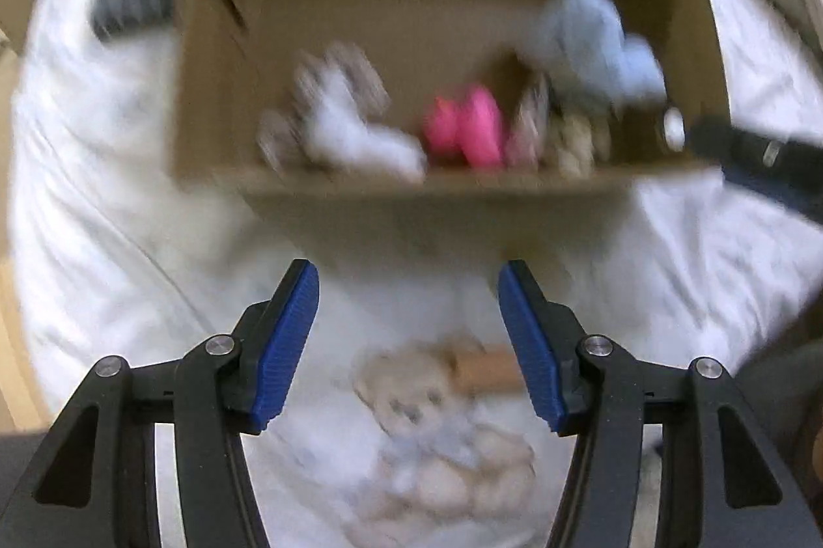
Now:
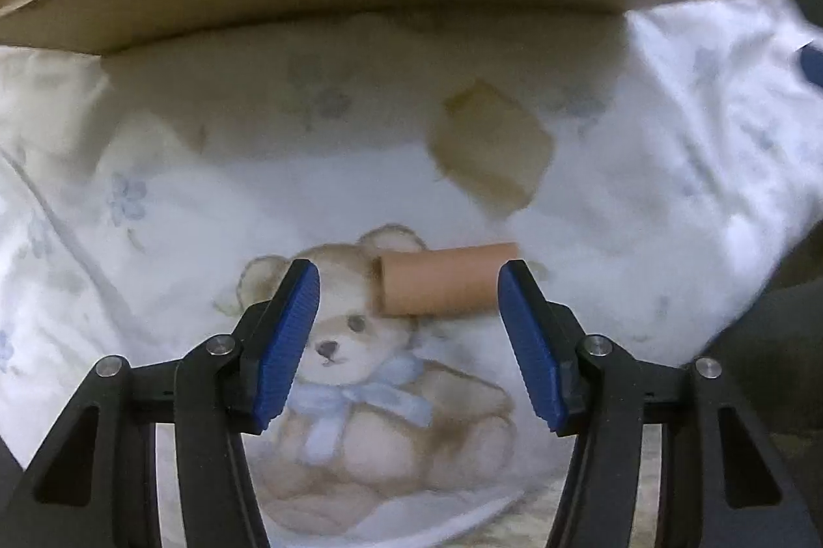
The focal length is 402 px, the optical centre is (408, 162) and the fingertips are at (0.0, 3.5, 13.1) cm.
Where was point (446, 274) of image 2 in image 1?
[496, 366]
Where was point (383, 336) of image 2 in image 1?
[452, 407]
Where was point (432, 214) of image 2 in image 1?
[489, 327]
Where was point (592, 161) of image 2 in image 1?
[597, 291]
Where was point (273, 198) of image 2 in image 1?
[382, 309]
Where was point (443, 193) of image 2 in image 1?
[496, 312]
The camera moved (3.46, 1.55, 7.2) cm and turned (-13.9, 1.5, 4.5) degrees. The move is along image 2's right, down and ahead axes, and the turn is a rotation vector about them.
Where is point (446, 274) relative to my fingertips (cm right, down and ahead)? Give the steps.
Same point in image 1: (496, 366)
Lens distortion: too large to triangulate
Depth by eye ≈ 13.7 cm
Right of the camera ≈ 1.3 cm
Down from the camera ≈ 4.0 cm
Offset = (right, down, depth) - fingertips = (1.3, 4.0, 13.7) - (0.0, 3.5, 13.1) = (1.3, 0.5, 0.6) cm
Would the fingertips close on that exact spot? yes
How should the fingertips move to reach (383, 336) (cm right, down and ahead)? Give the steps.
Same point in image 1: (452, 407)
Lens distortion: too large to triangulate
Depth by eye ≈ 13.6 cm
Right of the camera ≈ -0.9 cm
Down from the camera ≈ 6.3 cm
Offset = (right, down, depth) - fingertips = (-0.9, 6.3, 13.6) - (0.0, 3.5, 13.1) = (-0.9, 2.8, 0.5) cm
Would the fingertips close on that exact spot? no
